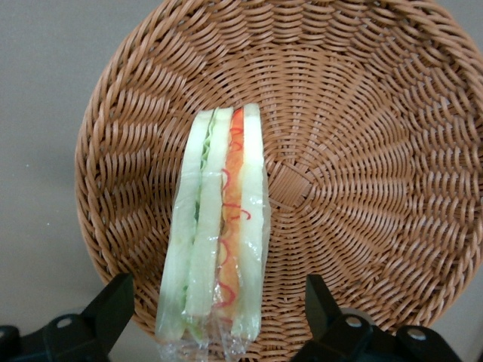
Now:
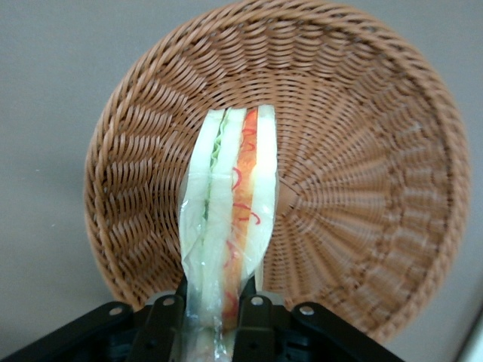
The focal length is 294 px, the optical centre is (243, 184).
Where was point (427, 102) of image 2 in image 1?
[457, 74]
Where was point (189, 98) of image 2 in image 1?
[187, 80]
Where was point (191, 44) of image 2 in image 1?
[186, 16]
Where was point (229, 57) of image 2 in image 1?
[231, 31]
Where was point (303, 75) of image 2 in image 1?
[314, 50]
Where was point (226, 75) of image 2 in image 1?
[228, 52]
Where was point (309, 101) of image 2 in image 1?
[321, 79]
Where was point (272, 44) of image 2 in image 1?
[279, 15]
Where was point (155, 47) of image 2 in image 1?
[145, 21]
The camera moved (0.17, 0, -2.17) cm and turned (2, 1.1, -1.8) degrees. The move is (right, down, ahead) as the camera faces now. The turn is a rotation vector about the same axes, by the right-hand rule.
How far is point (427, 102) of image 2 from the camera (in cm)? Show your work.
Same point in image 1: (457, 74)
Lens distortion: small
With the camera's turn undone = (457, 74) rotated by (-2, -1.1, 1.8) degrees = (449, 93)
Disparity in x = 449 - 427 = 22 px
Pixels from centre = 449 - 243 = 206 px
Depth = (focal length * move right - pixels from centre * move ahead) / disparity = (294 * 0.17 - 206 * (-2.17)) / 22 = (49.98 - (-447.02)) / 22 = 497 / 22 = 22.6 cm
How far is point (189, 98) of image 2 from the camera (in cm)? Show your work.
Same point in image 1: (187, 80)
Lens distortion: small
With the camera's turn undone = (187, 80) rotated by (-2, -1.1, 1.8) degrees = (185, 89)
Disparity in y = 89 - 98 = -9 px, too small to triangulate
Depth ~ 24.0 cm
